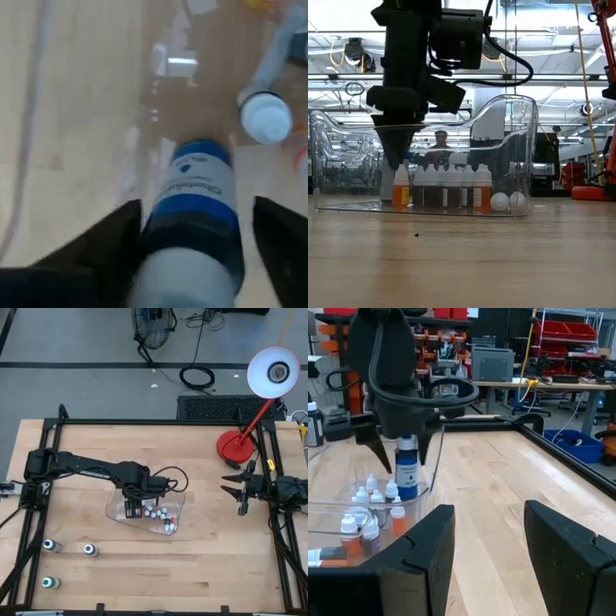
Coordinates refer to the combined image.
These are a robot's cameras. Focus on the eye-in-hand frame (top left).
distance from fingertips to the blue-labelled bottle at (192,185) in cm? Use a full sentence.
The distance separating the blue-labelled bottle at (192,185) from the fingertips is 1.4cm.
